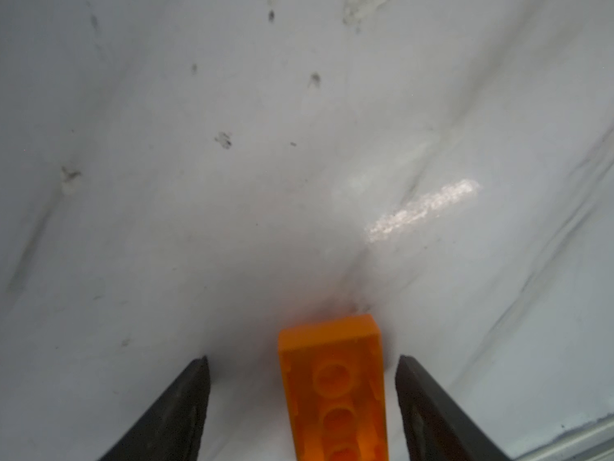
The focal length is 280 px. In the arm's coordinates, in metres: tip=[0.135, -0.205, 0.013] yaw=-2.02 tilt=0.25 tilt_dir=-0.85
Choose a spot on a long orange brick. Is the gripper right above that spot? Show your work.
Long orange brick: at (334, 394)
Going straight down, the gripper lands at: (305, 373)
Offset right in the image ≈ 0.008 m
Offset up in the image ≈ 0.004 m
Image right, in the arm's axes = (cos(yaw), sin(yaw)) = (cos(-2.02), sin(-2.02)) = (-0.434, -0.901)
Image up, in the arm's axes = (-sin(yaw), cos(yaw)) = (0.901, -0.434)
Move = offset right × image right + offset up × image up = 0.008 × (-0.434, -0.901) + 0.004 × (0.901, -0.434) = (0.000, -0.009) m
Goal = tip + move = (0.135, -0.205) + (0.000, -0.009) = (0.135, -0.214) m
Length of the move = √(0.000² + (-0.009)²) = 0.009 m
Lined up (within 0.02 m)? 0.009 < 0.02, so yes
